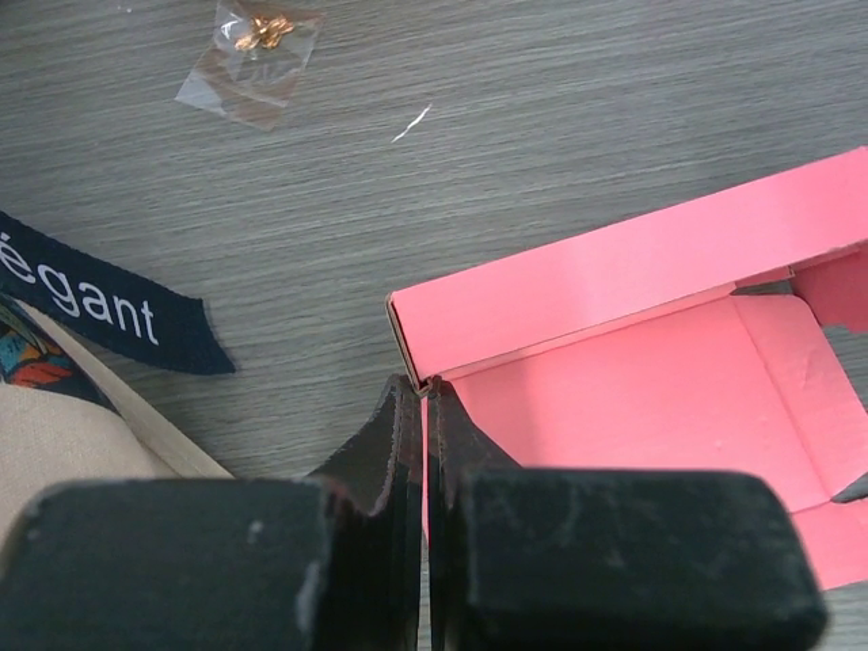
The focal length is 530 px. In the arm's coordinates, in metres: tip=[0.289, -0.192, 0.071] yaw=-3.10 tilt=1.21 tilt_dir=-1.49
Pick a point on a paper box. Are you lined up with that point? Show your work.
Paper box: at (610, 346)
Spot straight below the gripper: (423, 393)
Offset right in the image ≈ 0.065 m
Offset up in the image ≈ 0.026 m
Image right, in the arm's axes = (cos(yaw), sin(yaw)) = (cos(-3.10), sin(-3.10)) = (-0.999, -0.042)
Image up, in the arm's axes = (-sin(yaw), cos(yaw)) = (0.042, -0.999)
Move = offset right * image right + offset up * image up = 0.065 * (-0.999, -0.042) + 0.026 * (0.042, -0.999) = (-0.064, -0.029) m
Target = tip + move = (0.289, -0.192) + (-0.064, -0.029) = (0.225, -0.221) m
Distance to move = sqrt((-0.064)^2 + (-0.029)^2) = 0.070 m
Lined up (within 0.02 m)? 0.070 >= 0.02, so no
